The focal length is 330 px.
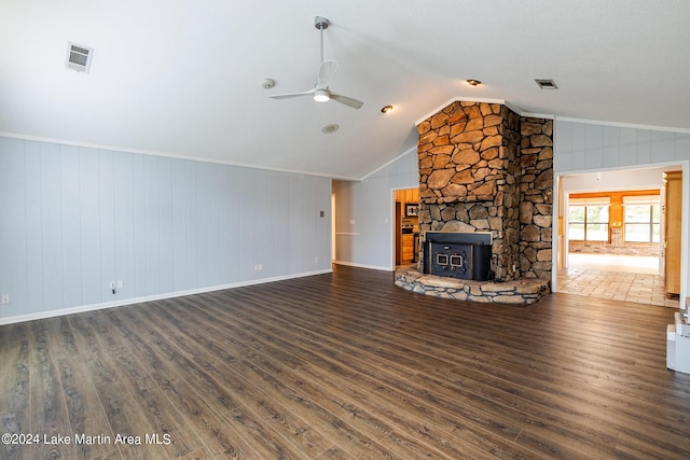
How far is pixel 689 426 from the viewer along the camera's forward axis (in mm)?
2076

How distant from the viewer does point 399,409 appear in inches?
89.8

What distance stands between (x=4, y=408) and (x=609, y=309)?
6.73 metres

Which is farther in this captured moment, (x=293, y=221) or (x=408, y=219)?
(x=408, y=219)

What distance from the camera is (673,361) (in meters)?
2.83

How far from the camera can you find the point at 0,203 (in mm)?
4305

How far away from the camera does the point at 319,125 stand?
5.76 meters

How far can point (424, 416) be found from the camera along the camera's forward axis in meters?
2.21

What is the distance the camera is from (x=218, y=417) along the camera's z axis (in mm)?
2225

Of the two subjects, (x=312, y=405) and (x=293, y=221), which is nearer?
(x=312, y=405)

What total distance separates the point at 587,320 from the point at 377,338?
9.32ft

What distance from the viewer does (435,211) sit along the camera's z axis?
6.53 meters

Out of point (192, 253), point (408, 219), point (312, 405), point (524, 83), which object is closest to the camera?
point (312, 405)

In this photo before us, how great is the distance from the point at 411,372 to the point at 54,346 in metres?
3.82

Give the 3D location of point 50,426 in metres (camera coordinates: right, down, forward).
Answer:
(-1.95, 1.30, 2.15)

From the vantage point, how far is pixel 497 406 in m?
2.31

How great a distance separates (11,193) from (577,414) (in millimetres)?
6689

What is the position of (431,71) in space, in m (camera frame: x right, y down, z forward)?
(1.22, -2.23, 4.57)

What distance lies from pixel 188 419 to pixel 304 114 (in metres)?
4.45

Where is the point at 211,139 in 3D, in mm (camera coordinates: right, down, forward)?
(-2244, -1526, 5484)

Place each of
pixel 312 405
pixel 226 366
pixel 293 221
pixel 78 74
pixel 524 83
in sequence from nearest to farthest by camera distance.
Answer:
pixel 312 405, pixel 226 366, pixel 78 74, pixel 524 83, pixel 293 221

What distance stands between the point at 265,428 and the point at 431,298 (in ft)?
12.9

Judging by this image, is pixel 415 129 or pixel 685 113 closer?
pixel 685 113
